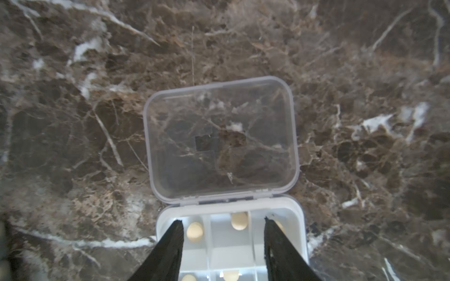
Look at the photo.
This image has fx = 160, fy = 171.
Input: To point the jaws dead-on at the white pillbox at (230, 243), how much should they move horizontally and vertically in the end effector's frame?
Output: Lining the jaws up with the white pillbox at (230, 243) requires a translation of 0.6 cm to the right and 2.6 cm down.
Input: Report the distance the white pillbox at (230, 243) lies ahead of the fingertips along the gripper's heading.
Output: Along the gripper's pointing direction, the white pillbox at (230, 243) lies ahead of the fingertips by 0.8 cm.
